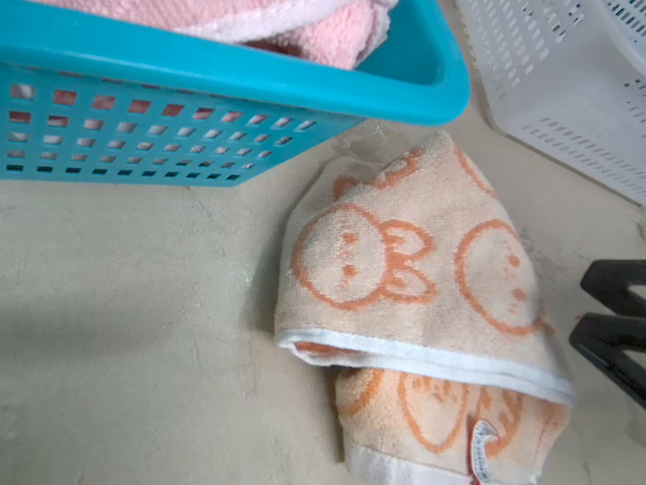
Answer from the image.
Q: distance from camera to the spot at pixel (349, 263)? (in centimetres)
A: ~20.3 cm.
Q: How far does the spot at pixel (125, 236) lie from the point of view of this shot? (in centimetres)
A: ~17.2 cm.
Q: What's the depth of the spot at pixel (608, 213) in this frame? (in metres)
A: ~0.513 m.
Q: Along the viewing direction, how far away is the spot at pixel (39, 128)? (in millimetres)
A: ~111 mm.
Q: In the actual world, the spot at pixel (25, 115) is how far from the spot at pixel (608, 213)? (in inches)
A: ~21.3 in.
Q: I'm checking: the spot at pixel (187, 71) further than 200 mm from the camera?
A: No.
